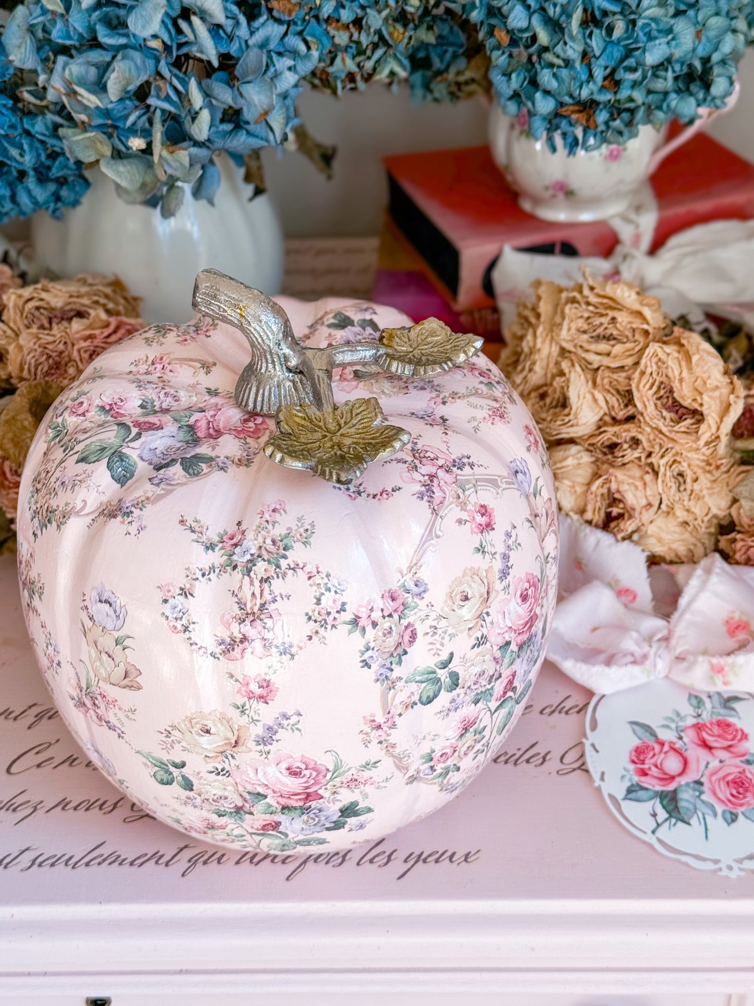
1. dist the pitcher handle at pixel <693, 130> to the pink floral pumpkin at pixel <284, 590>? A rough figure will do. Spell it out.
Forty-three centimetres
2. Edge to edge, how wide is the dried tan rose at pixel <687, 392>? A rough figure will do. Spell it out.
Six centimetres
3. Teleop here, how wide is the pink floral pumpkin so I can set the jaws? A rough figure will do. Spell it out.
Twenty-two centimetres
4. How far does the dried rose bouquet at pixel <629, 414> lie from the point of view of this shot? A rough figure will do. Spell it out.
Seventy-three centimetres
